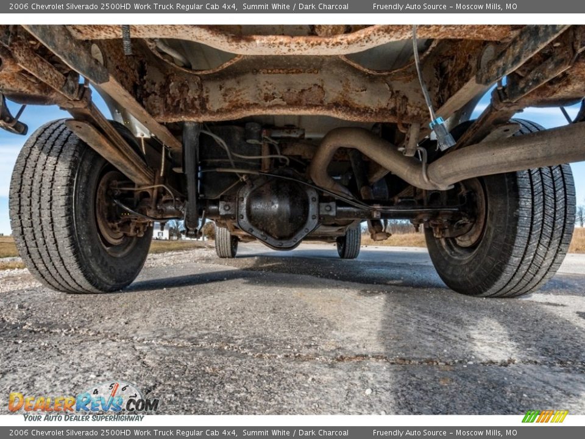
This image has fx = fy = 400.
Input: How far away from the viewer does the rear tire at 512,233 sit? No need to be exact. Don't use digits.
Output: one hundred fifty-seven centimetres
